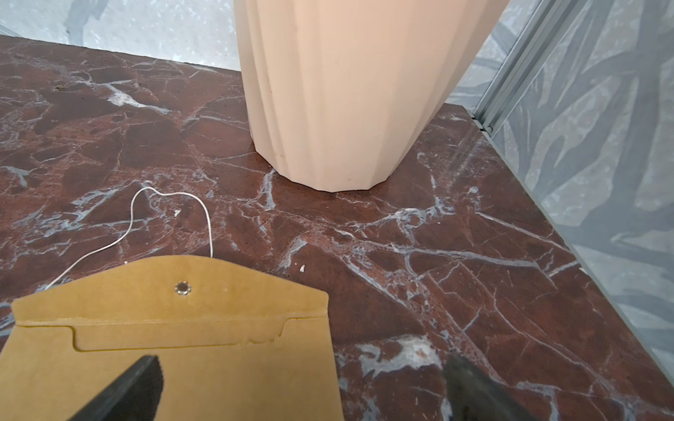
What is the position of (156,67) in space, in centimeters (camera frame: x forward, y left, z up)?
(32.9, 22.5, 16.6)

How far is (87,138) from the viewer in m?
0.229

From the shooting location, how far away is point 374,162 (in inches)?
9.30

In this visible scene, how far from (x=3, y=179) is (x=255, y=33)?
0.213 meters

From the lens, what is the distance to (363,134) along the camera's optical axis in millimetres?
207

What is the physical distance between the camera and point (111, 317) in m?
0.148

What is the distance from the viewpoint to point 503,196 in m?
0.324

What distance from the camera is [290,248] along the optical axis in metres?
0.213

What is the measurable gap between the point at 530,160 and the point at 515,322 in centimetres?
28.9

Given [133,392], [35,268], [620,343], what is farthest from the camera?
[620,343]

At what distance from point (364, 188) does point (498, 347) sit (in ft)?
0.468

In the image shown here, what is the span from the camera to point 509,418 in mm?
74

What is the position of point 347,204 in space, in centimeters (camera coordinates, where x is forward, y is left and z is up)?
(25.8, -0.7, 0.5)

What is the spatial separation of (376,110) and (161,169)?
0.181m

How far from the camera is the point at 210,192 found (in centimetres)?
22.7

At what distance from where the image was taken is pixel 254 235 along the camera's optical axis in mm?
212

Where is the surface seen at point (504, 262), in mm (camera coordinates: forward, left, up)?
(262, -136, -40)

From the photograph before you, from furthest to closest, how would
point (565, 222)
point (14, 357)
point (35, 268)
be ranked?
point (565, 222) > point (35, 268) > point (14, 357)

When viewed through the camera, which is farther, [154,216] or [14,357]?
[154,216]

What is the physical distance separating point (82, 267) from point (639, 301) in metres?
0.469

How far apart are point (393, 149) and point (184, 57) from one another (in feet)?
1.106

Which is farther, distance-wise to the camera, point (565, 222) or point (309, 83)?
point (565, 222)
